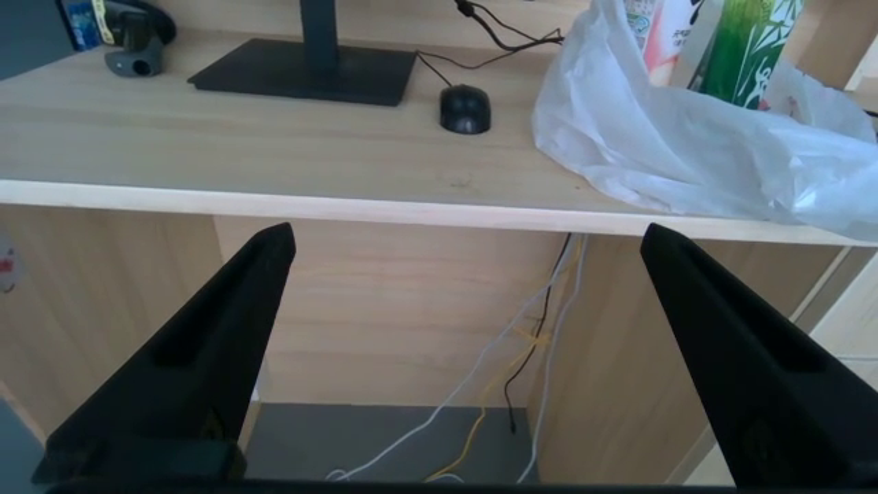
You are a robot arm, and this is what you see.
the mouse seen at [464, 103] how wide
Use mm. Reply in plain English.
The width of the mouse seen at [464, 103] is 49 millimetres.
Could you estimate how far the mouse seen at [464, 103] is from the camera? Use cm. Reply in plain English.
The mouse seen at [464, 103] appears at a camera distance of 43.4 centimetres.
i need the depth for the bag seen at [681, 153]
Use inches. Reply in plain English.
Looking through the camera, the bag seen at [681, 153] is about 12.3 inches away.
